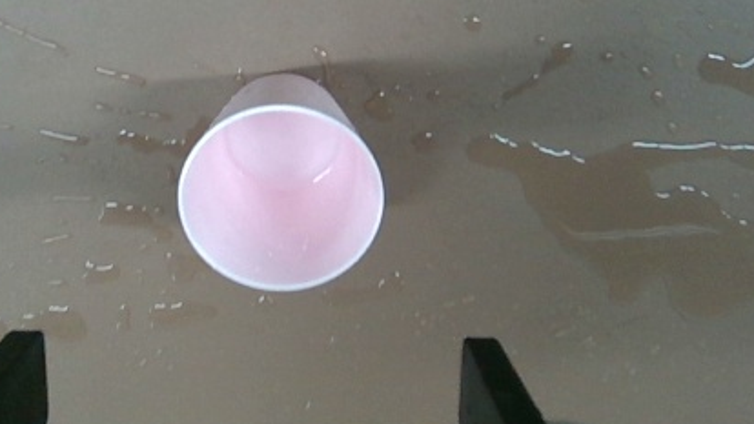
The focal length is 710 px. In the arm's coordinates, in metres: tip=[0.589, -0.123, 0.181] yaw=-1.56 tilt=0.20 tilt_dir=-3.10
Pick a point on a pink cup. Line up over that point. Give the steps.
Pink cup: at (279, 182)
Going straight down, the gripper lands at: (274, 131)
Error right in the picture ≈ 0.002 m
Error up in the picture ≈ -0.026 m
Picture right, in the arm's axes = (cos(yaw), sin(yaw)) = (cos(-1.56), sin(-1.56)) = (0.011, -1.000)
Picture up, in the arm's axes = (-sin(yaw), cos(yaw)) = (1.000, 0.011)
Move = error right · picture right + error up · picture up = 0.002 · (0.011, -1.000) + (-0.026) · (1.000, 0.011) = (-0.026, -0.002) m
Target = tip + move = (0.589, -0.123) + (-0.026, -0.002) = (0.563, -0.125) m
Distance to move = √((-0.026)² + (-0.002)²) = 0.026 m
Lined up to begin with (within 0.02 m)? 0.026 ≥ 0.02, so no
